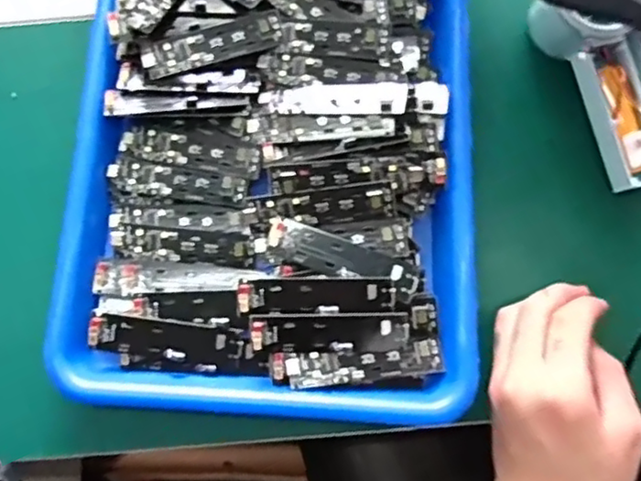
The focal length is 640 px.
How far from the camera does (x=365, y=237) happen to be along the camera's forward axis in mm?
396

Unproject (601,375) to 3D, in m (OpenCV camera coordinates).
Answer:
(0.151, 0.071, 0.368)

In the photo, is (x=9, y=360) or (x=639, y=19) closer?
(x=639, y=19)

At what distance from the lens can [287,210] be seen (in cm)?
39.5

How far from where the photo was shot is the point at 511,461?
372 mm

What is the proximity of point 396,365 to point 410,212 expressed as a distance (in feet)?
0.304

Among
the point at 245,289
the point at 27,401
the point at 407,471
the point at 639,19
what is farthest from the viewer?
the point at 407,471

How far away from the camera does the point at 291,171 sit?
0.389 meters

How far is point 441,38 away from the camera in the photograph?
1.391 feet

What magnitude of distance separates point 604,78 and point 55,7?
1.278ft

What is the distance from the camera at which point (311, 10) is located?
16.10 inches

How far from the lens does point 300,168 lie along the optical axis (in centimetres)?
39.1

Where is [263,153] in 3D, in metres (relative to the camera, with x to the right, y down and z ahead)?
(-0.038, -0.057, 0.403)

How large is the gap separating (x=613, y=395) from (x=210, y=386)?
0.224 meters

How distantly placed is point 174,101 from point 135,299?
12.8 centimetres

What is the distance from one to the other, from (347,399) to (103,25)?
0.285m

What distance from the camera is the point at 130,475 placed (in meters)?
0.698

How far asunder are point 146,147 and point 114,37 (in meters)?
0.076

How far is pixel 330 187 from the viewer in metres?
0.394

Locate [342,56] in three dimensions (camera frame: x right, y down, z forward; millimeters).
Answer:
(14, -120, 405)

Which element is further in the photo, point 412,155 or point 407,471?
point 407,471

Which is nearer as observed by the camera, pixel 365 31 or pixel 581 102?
pixel 365 31

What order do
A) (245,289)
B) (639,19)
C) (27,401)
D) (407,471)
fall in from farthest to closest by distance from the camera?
(407,471)
(27,401)
(245,289)
(639,19)
